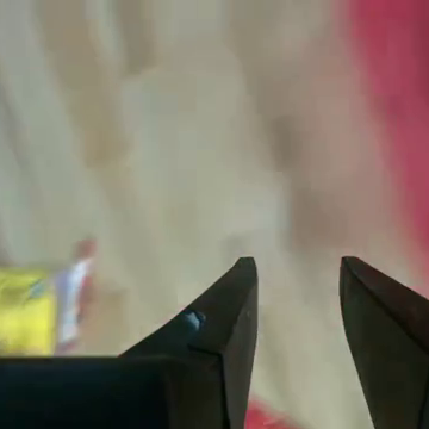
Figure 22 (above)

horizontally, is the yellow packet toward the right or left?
left
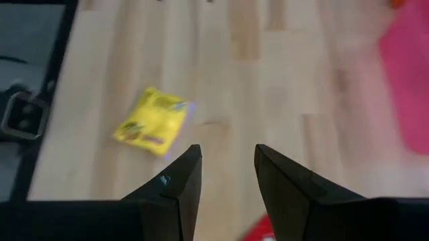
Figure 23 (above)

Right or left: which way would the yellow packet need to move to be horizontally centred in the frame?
right
